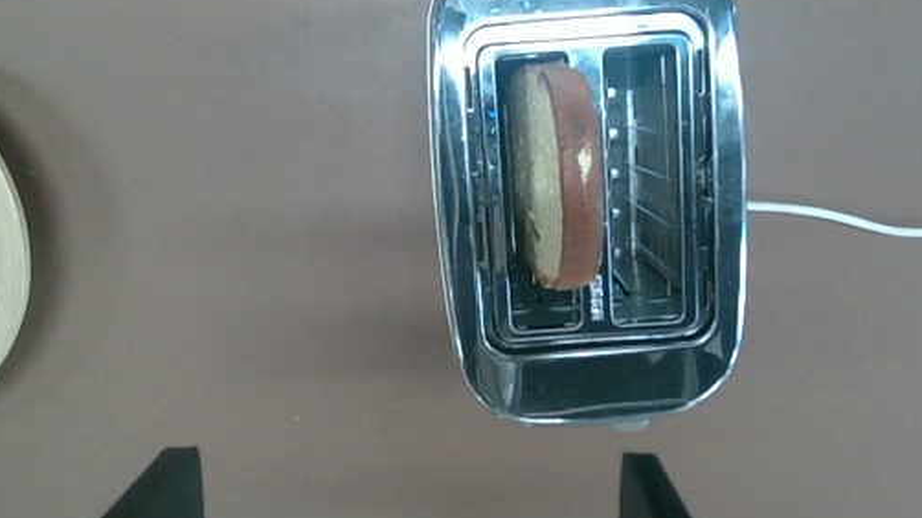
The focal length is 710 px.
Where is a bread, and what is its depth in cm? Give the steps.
Position in the image: (557, 144)
Opposite edges: (550, 63), (566, 289)
Span in the image = sqrt((566 - 550)^2 + (289 - 63)^2) = 227 px
Real span: about 10.1 cm
Depth = focal length * real span / span in the image = 710 * 10.1 / 227 = 31.6 cm
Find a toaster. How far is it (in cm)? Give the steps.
Position in the image: (630, 6)
Opposite edges: (434, 183), (744, 171)
Span in the image = sqrt((744 - 434)^2 + (183 - 171)^2) = 310 px
Real span: about 15.4 cm
Depth = focal length * real span / span in the image = 710 * 15.4 / 310 = 35.3 cm
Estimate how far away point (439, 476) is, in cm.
57.0
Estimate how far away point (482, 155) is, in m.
0.350
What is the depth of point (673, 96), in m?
0.358
